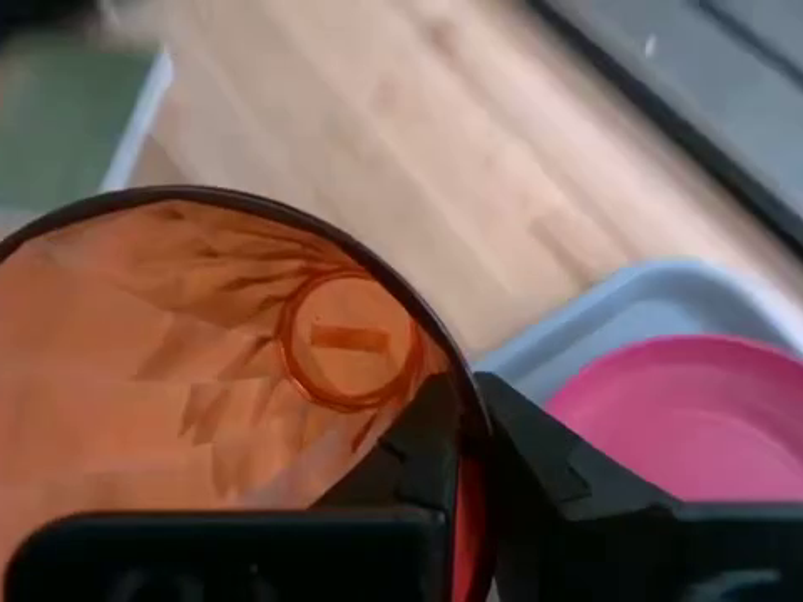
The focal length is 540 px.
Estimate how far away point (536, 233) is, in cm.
39.5
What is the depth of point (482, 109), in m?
0.442
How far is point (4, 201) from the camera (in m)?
0.398
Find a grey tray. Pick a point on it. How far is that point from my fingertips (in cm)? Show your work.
Where the fingertips would meet: at (464, 396), depth: about 10.9 cm
Grey tray: at (663, 298), depth: about 36.8 cm
Ahead = object depth - fingertip depth = 36.8 - 10.9 = 25.9 cm
Right of the fingertips: about 16.1 cm
Down from the fingertips: about -2.2 cm
Total distance = sqrt(ahead^2 + right^2 + down^2) = sqrt(25.9^2 + 16.1^2 + (-2.2)^2) = 30.6 cm
